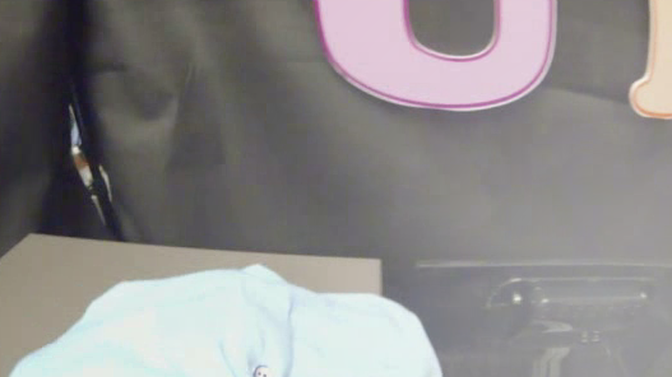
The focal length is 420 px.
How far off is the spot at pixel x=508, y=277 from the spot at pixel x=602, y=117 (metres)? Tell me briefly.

Best guess: 0.269 meters.

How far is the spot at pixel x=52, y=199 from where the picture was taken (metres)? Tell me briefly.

0.434 meters from the camera.

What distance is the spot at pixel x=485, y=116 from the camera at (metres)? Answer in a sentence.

That's 0.468 meters.

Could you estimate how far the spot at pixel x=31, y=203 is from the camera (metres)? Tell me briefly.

Around 0.399 meters.

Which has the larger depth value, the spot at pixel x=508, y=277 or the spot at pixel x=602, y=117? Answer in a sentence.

I think the spot at pixel x=602, y=117.

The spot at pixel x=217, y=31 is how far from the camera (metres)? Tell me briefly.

0.468 meters from the camera.

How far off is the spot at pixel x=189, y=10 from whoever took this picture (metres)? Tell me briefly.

Around 0.453 meters.

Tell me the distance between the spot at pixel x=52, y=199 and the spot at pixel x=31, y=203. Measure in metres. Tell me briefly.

Close to 0.036 meters.

